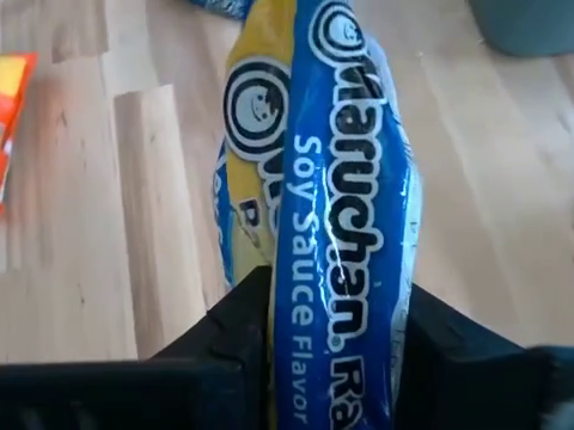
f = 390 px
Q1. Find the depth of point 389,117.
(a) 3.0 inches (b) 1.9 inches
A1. a

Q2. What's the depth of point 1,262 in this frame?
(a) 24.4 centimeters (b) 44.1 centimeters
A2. a

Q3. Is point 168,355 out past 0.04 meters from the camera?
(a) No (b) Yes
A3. b

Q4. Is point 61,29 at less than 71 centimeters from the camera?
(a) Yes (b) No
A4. a

